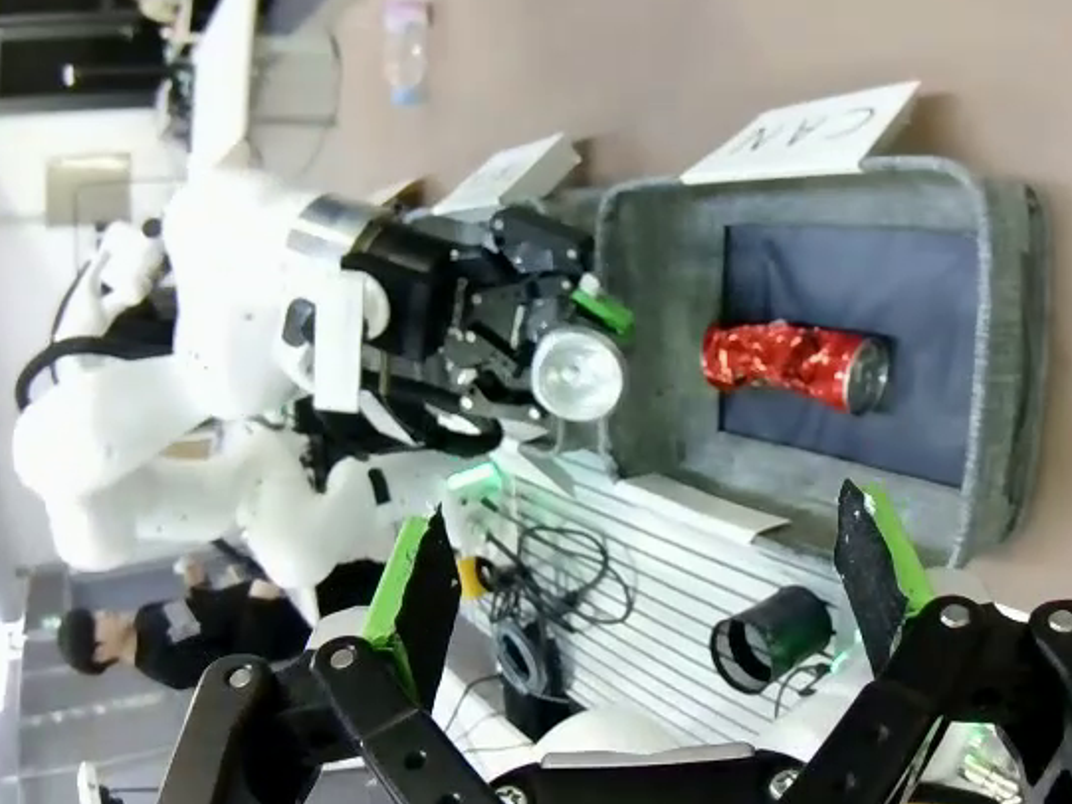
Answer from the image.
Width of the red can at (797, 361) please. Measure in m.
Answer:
0.04 metres
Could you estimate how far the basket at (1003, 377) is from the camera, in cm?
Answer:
33 centimetres
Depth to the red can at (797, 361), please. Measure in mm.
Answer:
459 millimetres
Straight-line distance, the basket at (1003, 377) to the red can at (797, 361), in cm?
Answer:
15 centimetres
